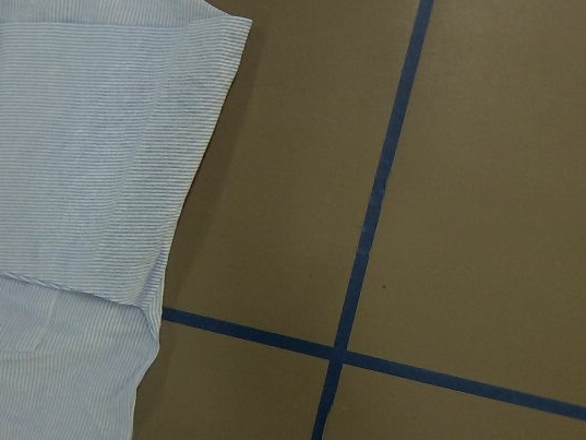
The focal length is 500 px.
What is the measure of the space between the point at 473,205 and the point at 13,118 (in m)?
0.346

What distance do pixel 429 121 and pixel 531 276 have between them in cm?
13.5

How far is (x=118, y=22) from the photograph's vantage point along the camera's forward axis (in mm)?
383

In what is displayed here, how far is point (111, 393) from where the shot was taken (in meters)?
0.374

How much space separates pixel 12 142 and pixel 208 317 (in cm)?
19.6

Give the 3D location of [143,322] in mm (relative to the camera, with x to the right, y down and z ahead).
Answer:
(-110, 76, 373)

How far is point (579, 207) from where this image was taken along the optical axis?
0.359 m

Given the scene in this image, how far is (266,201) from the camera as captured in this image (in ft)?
1.225

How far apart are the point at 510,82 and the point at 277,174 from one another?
0.597 feet

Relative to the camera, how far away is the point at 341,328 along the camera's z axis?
367 millimetres

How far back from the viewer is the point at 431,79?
369 mm

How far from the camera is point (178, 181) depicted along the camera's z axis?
369 millimetres

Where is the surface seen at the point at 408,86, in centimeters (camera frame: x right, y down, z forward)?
(8.5, -9.7, 36.9)

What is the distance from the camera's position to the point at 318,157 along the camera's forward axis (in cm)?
37.2

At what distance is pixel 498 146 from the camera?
14.32 inches

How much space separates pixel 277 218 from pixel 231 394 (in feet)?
0.440

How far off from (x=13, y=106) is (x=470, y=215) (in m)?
0.348

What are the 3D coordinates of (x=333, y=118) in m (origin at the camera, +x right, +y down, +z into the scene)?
(0.030, -0.075, 0.372)
